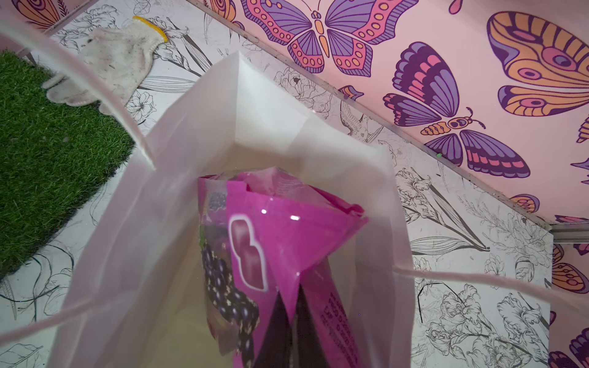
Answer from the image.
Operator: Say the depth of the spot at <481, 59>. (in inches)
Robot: It's 12.9 in away.
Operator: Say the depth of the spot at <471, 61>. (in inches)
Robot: It's 13.2 in away.
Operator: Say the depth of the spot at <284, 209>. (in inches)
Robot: It's 3.0 in away.
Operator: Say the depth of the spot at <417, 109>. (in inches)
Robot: It's 17.5 in away.
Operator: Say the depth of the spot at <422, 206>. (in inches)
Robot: It's 17.3 in away.
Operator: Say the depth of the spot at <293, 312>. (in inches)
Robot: It's 3.0 in away.
